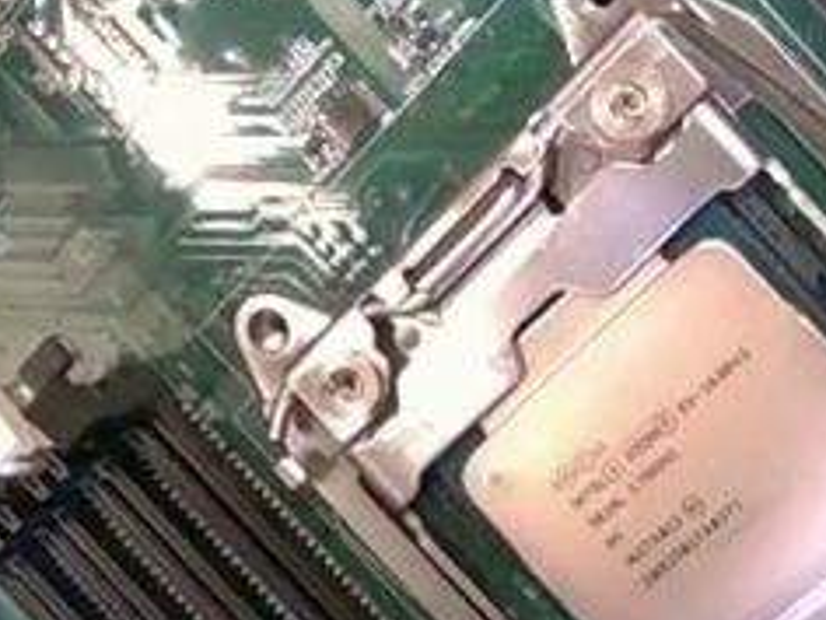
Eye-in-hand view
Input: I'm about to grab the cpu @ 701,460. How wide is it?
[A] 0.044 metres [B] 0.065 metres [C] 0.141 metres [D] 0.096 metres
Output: [A] 0.044 metres
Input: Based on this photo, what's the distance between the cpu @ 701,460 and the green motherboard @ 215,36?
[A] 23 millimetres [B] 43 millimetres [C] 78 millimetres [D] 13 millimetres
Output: [C] 78 millimetres
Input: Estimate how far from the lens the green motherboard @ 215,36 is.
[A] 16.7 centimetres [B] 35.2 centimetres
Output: [A] 16.7 centimetres
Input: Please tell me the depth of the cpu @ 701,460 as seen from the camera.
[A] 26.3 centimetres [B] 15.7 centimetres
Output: [B] 15.7 centimetres
